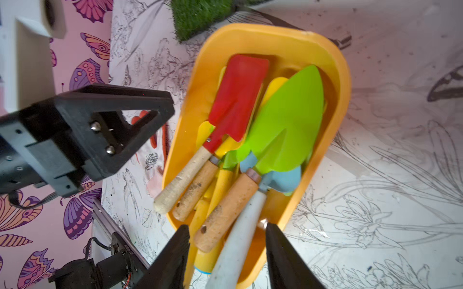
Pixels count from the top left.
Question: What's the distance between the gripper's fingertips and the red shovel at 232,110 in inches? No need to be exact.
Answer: Around 5 inches.

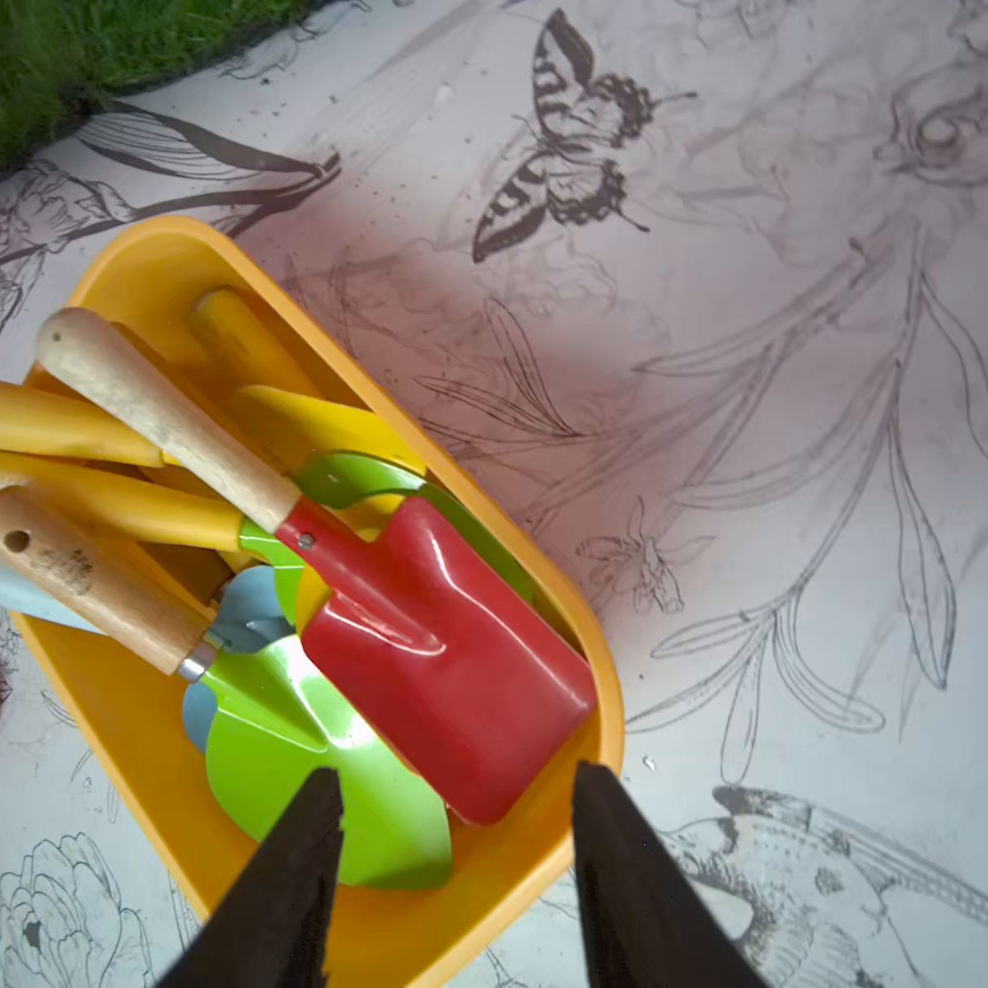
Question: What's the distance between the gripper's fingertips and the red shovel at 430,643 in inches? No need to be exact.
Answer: Around 3 inches.

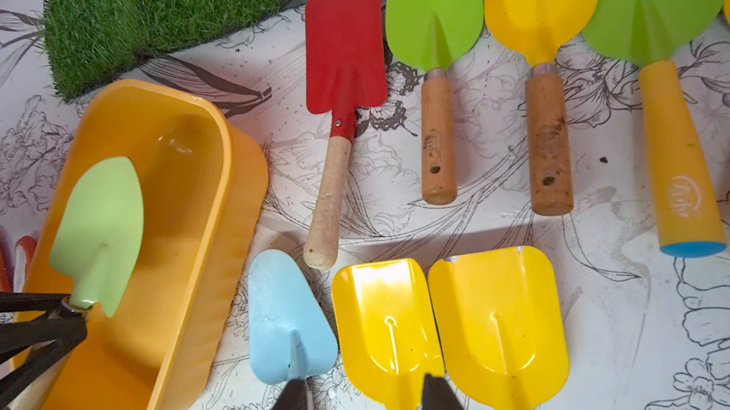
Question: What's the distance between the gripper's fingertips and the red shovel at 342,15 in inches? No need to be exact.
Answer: Around 10 inches.

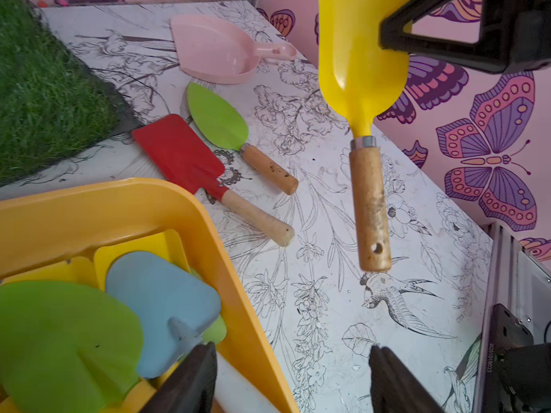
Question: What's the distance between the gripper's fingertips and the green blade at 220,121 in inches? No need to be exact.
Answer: Around 13 inches.

